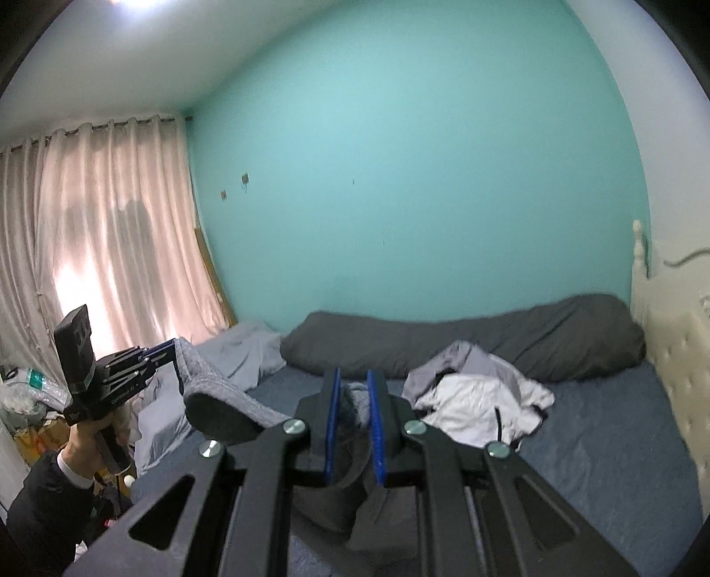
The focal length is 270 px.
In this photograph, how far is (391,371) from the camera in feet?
3.807

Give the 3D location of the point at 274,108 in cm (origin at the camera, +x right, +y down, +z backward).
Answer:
(-47.6, -120.4, -130.7)

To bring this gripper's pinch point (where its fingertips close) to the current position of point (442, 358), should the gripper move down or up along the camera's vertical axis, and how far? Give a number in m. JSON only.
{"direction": "down", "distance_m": 0.178}

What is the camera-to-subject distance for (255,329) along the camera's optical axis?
180.3cm

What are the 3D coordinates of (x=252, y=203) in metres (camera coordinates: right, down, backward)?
(-0.650, -0.657, -1.619)

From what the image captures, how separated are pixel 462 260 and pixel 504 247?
8.21 inches

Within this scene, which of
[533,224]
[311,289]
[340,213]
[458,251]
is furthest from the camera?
[311,289]

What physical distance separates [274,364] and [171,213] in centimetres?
138.5

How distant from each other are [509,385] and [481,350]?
0.578 feet

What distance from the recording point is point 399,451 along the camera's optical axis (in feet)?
0.245

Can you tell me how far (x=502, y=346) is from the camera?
0.946 m

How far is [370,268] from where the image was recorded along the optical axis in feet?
4.565

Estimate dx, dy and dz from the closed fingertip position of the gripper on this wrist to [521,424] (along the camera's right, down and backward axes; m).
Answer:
(0.541, 0.345, -0.555)

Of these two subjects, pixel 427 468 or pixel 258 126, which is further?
pixel 258 126

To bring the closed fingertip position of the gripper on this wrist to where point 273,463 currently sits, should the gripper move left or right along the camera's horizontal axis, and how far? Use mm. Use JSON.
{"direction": "left", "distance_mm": 23}

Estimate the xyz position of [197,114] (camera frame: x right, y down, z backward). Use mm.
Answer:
(-1293, -1592, -1600)

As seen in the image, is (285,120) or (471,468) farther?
(285,120)

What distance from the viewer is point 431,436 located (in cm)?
7.6

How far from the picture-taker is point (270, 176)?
1.484m

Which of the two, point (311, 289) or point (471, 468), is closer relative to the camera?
point (471, 468)

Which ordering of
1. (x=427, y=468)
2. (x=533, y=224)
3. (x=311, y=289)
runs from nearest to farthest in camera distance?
(x=427, y=468) < (x=533, y=224) < (x=311, y=289)

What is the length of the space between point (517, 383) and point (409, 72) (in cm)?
143.8

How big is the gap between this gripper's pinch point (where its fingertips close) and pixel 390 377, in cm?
109.4

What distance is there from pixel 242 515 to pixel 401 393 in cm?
110.8

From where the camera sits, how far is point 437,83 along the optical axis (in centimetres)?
90.8

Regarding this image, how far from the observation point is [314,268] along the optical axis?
155.3 centimetres

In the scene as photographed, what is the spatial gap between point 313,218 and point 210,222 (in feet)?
3.340
